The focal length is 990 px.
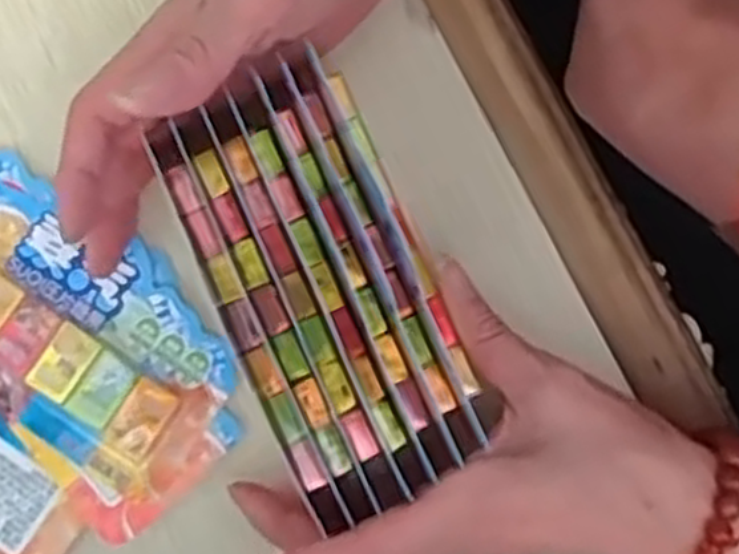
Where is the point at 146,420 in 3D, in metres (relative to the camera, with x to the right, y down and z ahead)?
(-0.080, 0.051, 0.353)

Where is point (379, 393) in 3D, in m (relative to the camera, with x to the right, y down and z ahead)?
(0.003, 0.039, 0.339)

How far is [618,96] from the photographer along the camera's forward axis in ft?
0.958

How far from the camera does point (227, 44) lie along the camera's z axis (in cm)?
29.8

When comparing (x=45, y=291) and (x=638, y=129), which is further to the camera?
(x=45, y=291)

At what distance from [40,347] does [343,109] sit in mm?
137

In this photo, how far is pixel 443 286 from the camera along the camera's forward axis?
0.342 meters

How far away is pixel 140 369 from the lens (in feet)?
1.187

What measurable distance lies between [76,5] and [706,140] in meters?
0.240

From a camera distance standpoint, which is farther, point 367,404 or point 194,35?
point 367,404

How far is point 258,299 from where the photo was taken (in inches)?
13.36

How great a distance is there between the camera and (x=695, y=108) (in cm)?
27.4

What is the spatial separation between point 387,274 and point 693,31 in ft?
0.412

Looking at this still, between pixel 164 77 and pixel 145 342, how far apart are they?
0.112 m

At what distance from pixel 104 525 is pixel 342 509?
0.290ft

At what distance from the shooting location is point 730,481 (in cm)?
31.3

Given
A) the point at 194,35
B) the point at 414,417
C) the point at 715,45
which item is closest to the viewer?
the point at 715,45

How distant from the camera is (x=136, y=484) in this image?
352 millimetres

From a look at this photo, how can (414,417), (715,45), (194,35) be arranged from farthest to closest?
1. (414,417)
2. (194,35)
3. (715,45)

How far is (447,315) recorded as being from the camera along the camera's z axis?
1.121ft

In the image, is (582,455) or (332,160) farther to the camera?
(332,160)

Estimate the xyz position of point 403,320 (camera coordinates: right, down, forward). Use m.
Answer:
(0.011, 0.014, 0.342)

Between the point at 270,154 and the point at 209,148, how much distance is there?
2.1 centimetres
